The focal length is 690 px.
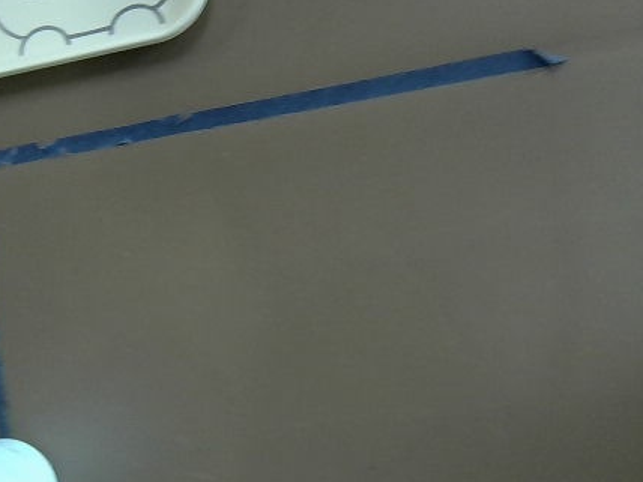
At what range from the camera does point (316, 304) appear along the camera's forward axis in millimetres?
347

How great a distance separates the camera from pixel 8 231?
37.9 cm

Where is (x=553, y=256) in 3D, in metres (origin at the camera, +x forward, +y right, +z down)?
(0.325, 0.107, 0.007)

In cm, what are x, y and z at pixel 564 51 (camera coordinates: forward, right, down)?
(32.1, 11.1, -8.7)

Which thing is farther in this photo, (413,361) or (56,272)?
(56,272)

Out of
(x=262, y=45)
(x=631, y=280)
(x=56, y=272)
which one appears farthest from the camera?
(x=56, y=272)

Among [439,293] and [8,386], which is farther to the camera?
[8,386]

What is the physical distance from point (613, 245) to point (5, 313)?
0.316 metres

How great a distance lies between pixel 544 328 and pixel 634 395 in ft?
0.160

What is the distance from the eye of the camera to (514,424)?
33.1cm

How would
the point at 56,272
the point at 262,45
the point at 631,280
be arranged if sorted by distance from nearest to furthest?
the point at 631,280 < the point at 262,45 < the point at 56,272

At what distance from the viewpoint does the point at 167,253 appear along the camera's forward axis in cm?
36.1

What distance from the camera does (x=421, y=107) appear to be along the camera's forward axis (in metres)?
0.334

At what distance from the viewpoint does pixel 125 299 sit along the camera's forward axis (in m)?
0.367

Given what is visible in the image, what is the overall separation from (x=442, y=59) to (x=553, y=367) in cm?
15.3

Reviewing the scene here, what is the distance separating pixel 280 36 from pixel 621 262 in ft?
0.636

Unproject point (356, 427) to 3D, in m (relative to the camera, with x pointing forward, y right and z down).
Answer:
(0.345, 0.017, 0.092)

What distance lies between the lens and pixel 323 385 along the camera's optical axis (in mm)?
348

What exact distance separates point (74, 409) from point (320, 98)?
213 mm

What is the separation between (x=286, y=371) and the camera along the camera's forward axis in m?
0.351

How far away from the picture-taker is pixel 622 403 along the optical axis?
1.054 feet

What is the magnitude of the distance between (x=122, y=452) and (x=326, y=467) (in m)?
0.111

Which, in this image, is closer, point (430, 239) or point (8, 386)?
point (430, 239)
